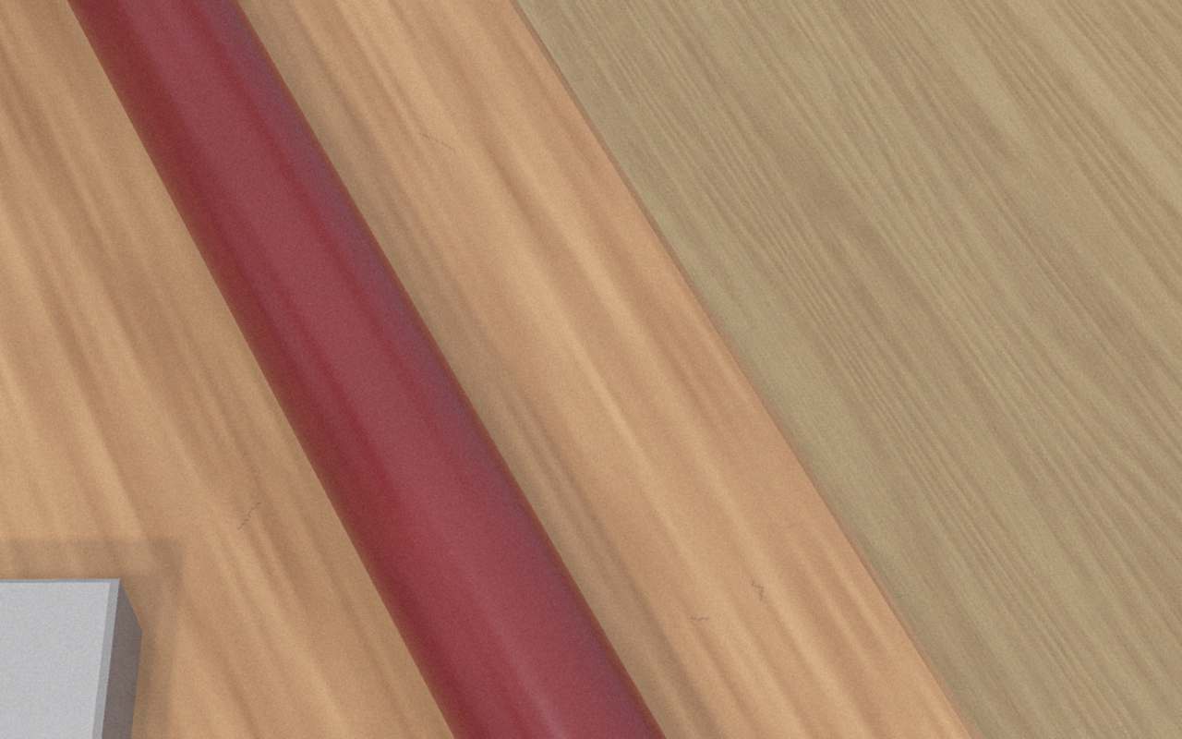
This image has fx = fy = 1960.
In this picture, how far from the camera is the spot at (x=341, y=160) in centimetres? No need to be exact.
33 cm
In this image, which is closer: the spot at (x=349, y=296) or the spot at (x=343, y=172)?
The spot at (x=349, y=296)
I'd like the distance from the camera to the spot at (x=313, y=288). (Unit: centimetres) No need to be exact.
28 cm
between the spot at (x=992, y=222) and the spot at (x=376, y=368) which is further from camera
The spot at (x=992, y=222)
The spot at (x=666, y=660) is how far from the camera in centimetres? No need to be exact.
28 cm
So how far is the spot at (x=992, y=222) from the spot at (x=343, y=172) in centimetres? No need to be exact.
105 cm
